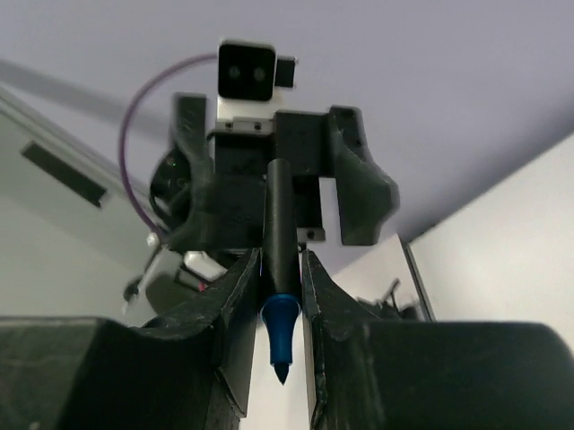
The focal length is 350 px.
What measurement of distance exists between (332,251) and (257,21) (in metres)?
0.500

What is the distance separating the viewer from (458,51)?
0.572 m

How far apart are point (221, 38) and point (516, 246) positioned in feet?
1.876

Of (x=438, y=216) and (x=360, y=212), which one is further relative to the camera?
(x=438, y=216)

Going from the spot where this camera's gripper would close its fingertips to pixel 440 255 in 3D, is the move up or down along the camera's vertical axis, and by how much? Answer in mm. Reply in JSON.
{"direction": "down", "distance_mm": 62}

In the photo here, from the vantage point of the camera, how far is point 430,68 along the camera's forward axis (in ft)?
1.927

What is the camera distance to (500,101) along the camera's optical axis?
61.1 centimetres

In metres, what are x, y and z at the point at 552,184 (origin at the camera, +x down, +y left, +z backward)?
(-0.045, -0.417, -0.564)

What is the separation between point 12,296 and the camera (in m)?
2.164

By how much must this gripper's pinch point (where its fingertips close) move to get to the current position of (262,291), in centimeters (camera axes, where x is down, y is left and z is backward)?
(0.3, 0.3, 5.3)

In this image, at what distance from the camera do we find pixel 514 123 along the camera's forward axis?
63.1cm

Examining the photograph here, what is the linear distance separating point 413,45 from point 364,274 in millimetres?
464

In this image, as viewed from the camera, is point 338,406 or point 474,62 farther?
point 474,62

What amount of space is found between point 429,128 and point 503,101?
13.0 centimetres

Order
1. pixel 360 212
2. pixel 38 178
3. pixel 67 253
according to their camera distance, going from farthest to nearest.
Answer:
pixel 67 253 → pixel 38 178 → pixel 360 212

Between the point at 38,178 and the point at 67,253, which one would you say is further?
the point at 67,253

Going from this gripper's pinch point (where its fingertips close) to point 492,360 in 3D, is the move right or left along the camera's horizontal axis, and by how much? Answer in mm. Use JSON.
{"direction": "right", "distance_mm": 24}

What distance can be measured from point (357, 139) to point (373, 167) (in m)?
0.048

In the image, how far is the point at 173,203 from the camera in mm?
291

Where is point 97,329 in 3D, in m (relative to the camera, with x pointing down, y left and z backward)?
(0.011, 0.019, -0.034)

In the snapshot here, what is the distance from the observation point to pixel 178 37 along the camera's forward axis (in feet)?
1.837

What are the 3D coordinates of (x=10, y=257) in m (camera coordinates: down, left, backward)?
(0.292, 1.840, -2.249)

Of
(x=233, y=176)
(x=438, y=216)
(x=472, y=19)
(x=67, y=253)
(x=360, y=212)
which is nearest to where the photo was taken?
(x=360, y=212)

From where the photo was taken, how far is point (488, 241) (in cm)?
59.3

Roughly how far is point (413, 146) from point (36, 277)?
2.593 metres

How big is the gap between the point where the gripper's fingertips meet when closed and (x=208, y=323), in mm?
78

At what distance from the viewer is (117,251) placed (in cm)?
260.7
